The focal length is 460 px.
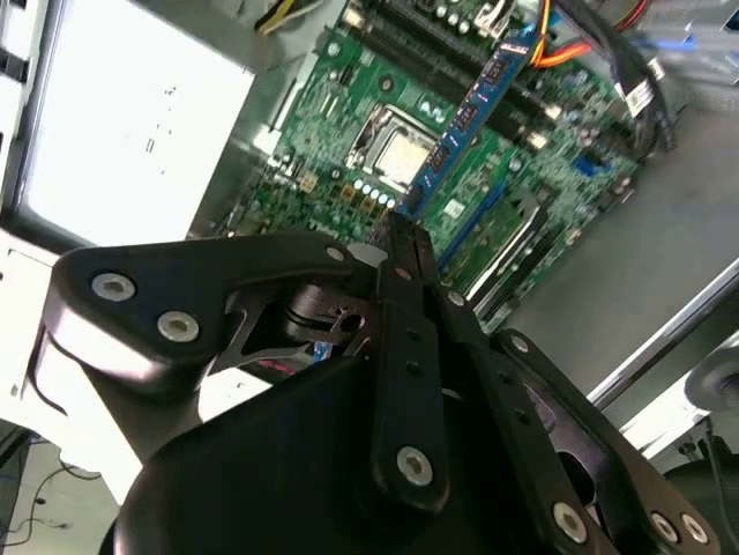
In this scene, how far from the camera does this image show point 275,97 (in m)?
0.31

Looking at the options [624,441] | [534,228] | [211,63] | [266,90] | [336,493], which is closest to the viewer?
[336,493]

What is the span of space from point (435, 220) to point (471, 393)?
0.943 ft

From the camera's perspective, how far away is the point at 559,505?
0.07 metres

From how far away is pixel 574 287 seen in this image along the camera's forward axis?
1.151ft

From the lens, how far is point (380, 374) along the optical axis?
0.08 metres

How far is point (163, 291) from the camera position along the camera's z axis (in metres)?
0.08

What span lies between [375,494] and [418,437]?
0.01 meters

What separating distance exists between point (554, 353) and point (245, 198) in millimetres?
267

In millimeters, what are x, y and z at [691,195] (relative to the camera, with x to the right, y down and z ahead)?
(208, -50, 291)

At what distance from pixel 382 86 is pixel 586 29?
0.13 meters

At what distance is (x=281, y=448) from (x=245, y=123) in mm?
201

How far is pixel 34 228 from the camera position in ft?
0.74

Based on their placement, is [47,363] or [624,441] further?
[624,441]

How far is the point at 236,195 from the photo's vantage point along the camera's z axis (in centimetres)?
35.8

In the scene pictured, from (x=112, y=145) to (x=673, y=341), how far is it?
0.956 ft

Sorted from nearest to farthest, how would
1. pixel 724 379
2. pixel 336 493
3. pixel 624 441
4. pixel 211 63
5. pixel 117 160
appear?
1. pixel 336 493
2. pixel 624 441
3. pixel 211 63
4. pixel 117 160
5. pixel 724 379

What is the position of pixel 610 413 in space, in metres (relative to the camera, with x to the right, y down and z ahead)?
(0.136, 0.078, 0.255)

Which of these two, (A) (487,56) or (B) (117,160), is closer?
(B) (117,160)

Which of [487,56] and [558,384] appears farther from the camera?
[487,56]

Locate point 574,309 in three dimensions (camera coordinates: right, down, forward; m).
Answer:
(0.154, 0.026, 0.339)

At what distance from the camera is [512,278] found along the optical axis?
38.8 centimetres

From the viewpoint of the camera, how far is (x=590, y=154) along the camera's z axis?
1.102 feet
